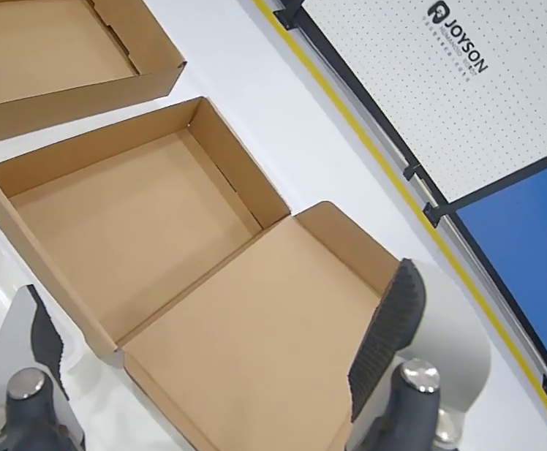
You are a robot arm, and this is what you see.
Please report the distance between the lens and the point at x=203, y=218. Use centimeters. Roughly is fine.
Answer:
48 centimeters
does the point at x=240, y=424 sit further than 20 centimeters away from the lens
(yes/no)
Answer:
yes
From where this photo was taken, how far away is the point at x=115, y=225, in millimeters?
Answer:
406 millimeters
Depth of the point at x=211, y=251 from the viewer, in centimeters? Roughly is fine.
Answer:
47 centimeters
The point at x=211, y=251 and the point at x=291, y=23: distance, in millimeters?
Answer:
1756 millimeters
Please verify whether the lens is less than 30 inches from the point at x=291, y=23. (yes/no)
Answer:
no
